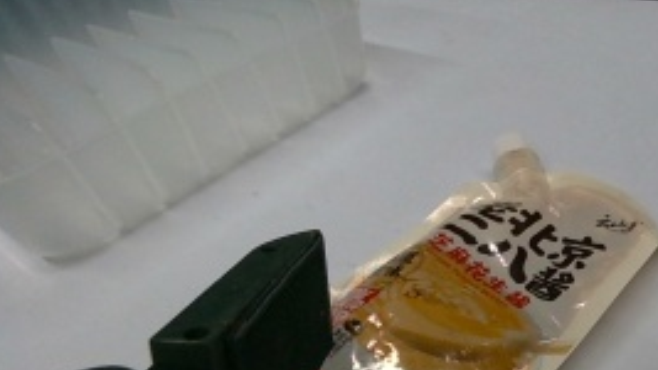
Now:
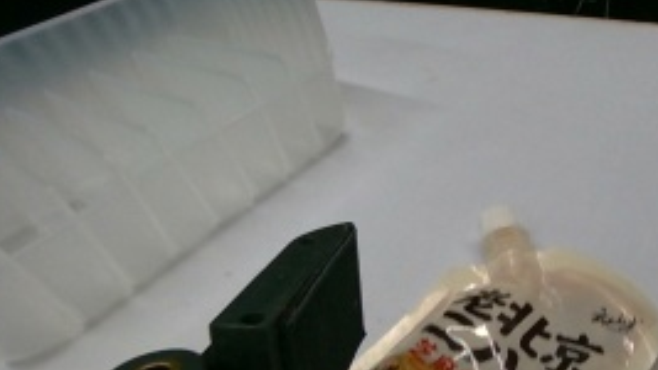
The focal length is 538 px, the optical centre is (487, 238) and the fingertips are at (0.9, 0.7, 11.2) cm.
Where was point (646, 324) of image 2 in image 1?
[646, 226]
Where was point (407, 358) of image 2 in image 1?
[426, 247]
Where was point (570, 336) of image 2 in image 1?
[575, 238]
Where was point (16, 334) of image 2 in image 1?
[52, 234]
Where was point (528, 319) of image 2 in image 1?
[537, 224]
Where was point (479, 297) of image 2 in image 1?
[492, 205]
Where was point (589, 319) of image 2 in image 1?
[593, 224]
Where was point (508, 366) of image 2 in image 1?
[518, 259]
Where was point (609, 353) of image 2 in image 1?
[611, 249]
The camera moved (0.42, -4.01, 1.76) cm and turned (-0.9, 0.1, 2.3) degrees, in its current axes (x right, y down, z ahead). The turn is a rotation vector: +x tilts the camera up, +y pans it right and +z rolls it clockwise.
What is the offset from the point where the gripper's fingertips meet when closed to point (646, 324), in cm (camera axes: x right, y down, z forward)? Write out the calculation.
In image 1: (646, 226)
Lens distortion: small
Without the rotation = (646, 226) rotated by (0.9, -0.1, -2.3) degrees = (644, 211)
Parallax in y = 211 - 324 = -113 px
Pixels from centre = 211 - 238 = -27 px
Depth = (focal length * move down - pixels from centre * move ahead) / parallax = (538 * (-4.01) - (-27) * 1.76) / (-113) = (-2157.38 - (-47.52)) / (-113) = -2109.86 / (-113) = 18.7 cm
Right of the camera = (x - centre x) * depth / focal length = (646 - 487) * 18.7 / 538 = 5.5 cm
Down from the camera = (y - centre y) * depth / focal length = (324 - 238) * 18.7 / 538 = 3.0 cm
Offset = (right, down, depth) - fingertips = (5.5, 3.0, 18.7) - (0.9, 0.7, 11.2) = (4.6, 2.3, 7.5) cm
Between the fingers? no
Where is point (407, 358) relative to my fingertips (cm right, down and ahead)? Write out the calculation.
In image 1: (426, 247)
Lens distortion: small
Without the rotation = (426, 247) rotated by (0.9, -0.1, -2.3) degrees = (425, 241)
Parallax in y = 241 - 358 = -117 px
Pixels from centre = 241 - 238 = 3 px
Depth = (focal length * move down - pixels from centre * move ahead) / parallax = (538 * (-4.01) - 3 * 1.76) / (-117) = (-2157.38 - 5.28) / (-117) = -2162.66 / (-117) = 18.5 cm
Right of the camera = (x - centre x) * depth / focal length = (407 - 487) * 18.5 / 538 = -2.8 cm
Down from the camera = (y - centre y) * depth / focal length = (358 - 238) * 18.5 / 538 = 4.1 cm
Offset = (right, down, depth) - fingertips = (-2.8, 4.1, 18.5) - (0.9, 0.7, 11.2) = (-3.7, 3.4, 7.3) cm
Between the fingers? no
